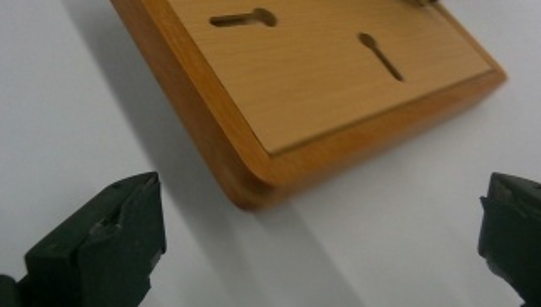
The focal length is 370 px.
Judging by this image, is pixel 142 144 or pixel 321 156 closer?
pixel 321 156

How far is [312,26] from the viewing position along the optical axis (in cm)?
15.1

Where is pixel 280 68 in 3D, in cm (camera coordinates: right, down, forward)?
(0.4, -3.0, 13.0)

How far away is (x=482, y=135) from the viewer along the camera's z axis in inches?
7.64

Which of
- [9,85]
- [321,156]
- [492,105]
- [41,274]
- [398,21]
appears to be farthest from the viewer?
[492,105]

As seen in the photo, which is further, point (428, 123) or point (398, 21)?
point (398, 21)

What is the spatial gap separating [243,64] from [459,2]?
21.1cm

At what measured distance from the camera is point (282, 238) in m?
0.136

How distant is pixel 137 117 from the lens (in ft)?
0.480

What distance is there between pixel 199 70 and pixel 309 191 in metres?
0.065

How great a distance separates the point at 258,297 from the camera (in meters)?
0.123

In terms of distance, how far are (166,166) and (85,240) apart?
0.249 ft

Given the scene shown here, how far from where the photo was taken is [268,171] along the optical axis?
106 mm

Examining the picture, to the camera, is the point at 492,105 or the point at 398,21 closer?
the point at 398,21

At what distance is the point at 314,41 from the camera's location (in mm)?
146

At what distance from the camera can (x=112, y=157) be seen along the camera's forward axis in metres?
0.135

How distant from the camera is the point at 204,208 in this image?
13.4cm

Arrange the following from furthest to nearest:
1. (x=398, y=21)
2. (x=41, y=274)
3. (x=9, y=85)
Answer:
1. (x=398, y=21)
2. (x=9, y=85)
3. (x=41, y=274)

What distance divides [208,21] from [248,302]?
0.318ft

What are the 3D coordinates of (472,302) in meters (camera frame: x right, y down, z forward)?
(0.082, 0.061, 0.142)

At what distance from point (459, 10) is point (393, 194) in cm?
16.8

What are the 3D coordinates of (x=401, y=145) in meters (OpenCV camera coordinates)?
(0.064, -0.004, 0.175)
